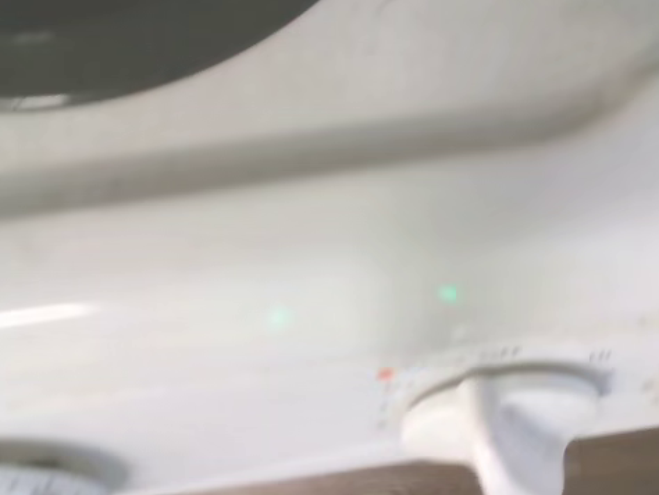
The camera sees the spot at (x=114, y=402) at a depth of 18.7 cm.
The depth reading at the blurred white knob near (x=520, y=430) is 19.3 cm.
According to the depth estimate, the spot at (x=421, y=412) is 19.9 cm from the camera.
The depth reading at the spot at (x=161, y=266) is 15.9 cm.
